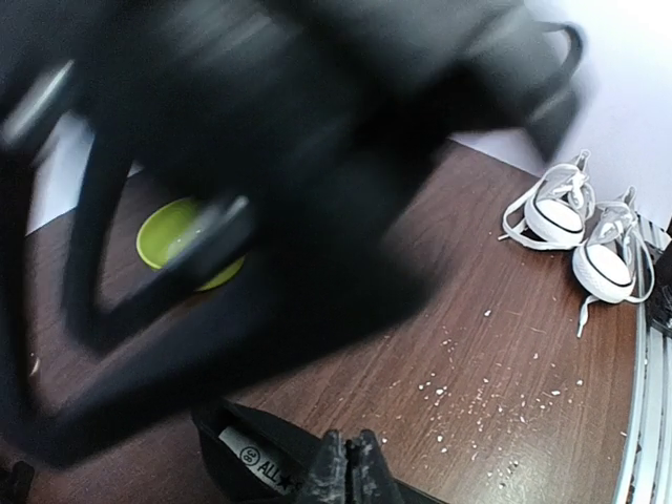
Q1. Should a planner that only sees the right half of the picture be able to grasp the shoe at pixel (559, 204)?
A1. yes

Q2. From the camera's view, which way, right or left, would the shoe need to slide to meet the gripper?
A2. left

